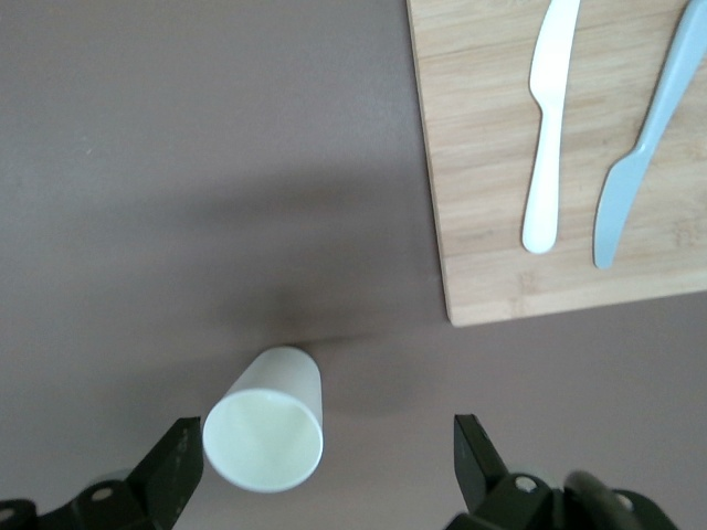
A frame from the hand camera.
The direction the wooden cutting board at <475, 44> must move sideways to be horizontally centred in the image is left.
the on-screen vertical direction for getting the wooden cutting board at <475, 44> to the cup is down
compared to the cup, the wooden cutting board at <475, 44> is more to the right in this shot.
